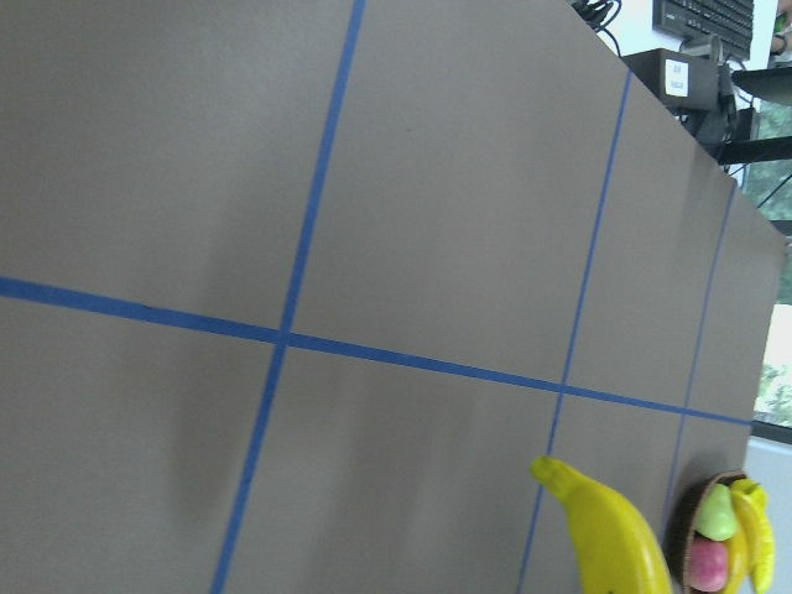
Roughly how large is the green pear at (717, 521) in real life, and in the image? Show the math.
True span ~ 9.0 cm
Endpoints: (711, 540), (728, 489)
Apparent span = sqrt((728 - 711)**2 + (540 - 489)**2) = 54 px
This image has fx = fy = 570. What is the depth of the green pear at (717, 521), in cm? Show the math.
Depth = focal length * true span / apparent span = 570 * 9.0 / 54 = 95.0 cm
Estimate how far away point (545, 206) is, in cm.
61.4
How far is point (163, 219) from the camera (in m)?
0.345
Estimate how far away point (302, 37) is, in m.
0.396
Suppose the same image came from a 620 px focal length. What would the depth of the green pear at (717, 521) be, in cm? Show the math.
Depth = focal length * true span / apparent span = 620 * 9.0 / 54 = 103.3 cm
